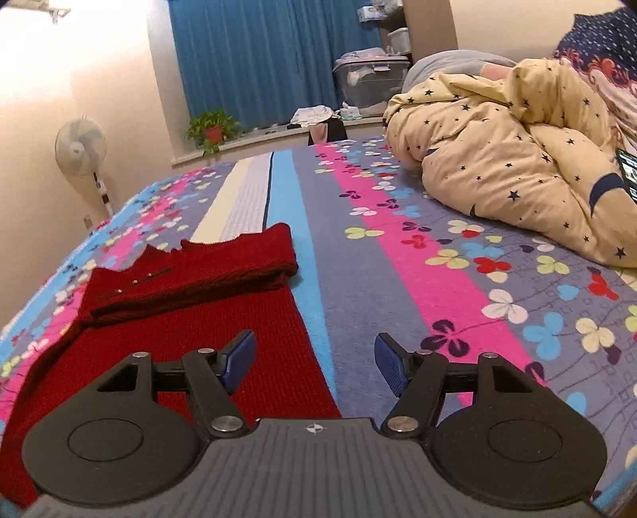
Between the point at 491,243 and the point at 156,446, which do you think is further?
the point at 491,243

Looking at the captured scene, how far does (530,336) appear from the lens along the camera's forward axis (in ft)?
0.971

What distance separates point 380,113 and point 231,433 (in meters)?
2.310

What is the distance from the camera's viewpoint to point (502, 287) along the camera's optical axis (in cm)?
38.6

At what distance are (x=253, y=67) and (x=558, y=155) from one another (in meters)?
2.540

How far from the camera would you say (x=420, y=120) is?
641 mm

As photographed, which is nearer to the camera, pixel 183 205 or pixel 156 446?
pixel 156 446

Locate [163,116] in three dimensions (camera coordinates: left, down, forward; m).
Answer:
(1.098, -1.086, 1.757)

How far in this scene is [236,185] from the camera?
1.093m

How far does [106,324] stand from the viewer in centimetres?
42.2

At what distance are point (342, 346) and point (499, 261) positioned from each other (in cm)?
31.5

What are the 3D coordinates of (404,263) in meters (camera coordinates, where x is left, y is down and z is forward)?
(-0.149, -0.006, 0.482)

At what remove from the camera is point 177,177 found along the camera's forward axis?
59.35 inches

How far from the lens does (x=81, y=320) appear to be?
0.422m

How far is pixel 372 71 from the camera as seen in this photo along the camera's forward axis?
5.902 feet

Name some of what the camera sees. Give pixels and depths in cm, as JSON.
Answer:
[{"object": "sweater", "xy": [223, 319], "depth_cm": 40.2}, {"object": "bare bedspread", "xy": [418, 279], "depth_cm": 43.8}]

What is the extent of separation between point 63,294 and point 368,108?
7.022 feet

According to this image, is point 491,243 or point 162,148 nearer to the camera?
point 491,243
